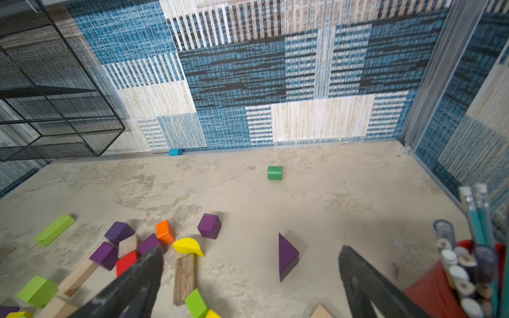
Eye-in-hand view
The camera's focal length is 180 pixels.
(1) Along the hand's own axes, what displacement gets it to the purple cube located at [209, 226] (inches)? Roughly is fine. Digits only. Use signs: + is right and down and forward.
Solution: -3, 6, 7
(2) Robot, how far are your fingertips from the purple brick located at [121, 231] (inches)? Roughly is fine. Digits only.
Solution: 14
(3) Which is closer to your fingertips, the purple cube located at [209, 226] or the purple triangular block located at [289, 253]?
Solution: purple triangular block
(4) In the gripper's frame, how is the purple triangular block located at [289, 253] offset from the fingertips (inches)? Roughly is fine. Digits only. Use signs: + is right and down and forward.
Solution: 2, 6, 4
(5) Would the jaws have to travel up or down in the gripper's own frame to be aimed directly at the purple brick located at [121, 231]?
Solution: down
